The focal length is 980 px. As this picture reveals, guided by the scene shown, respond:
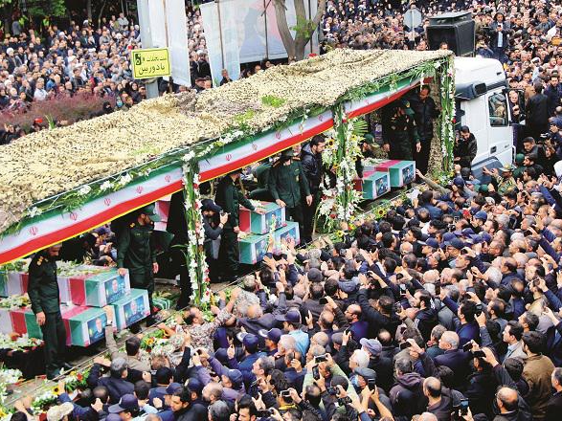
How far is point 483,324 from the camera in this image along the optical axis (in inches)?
424

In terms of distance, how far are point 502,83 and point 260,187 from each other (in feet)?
19.9

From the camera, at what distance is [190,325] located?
12.5m

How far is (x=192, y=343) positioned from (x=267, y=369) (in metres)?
2.02

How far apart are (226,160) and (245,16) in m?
15.8

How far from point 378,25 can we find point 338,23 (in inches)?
88.7

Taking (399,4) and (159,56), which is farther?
(399,4)

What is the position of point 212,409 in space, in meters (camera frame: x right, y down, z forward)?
(-0.67, 1.94, 9.52)

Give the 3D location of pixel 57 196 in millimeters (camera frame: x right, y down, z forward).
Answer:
(-2560, -159, 11201)

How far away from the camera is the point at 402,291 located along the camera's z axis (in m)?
12.5

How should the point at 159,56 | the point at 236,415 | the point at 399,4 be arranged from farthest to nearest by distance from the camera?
the point at 399,4
the point at 159,56
the point at 236,415

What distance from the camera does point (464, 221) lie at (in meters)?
14.9

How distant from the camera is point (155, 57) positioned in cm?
1690

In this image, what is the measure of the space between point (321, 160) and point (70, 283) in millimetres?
5455

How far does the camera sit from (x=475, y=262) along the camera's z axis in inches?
509

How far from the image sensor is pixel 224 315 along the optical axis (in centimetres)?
1234

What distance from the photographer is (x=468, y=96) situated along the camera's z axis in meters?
19.2

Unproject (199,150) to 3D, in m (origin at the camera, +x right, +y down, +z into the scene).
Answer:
(-1.10, -0.81, 13.25)

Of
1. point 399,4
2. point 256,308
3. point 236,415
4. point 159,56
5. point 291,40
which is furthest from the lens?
point 399,4

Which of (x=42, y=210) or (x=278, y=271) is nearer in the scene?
(x=42, y=210)

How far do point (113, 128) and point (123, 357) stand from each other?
3912 mm

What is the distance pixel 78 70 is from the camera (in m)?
28.5

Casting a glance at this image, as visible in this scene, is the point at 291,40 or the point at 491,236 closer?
the point at 491,236
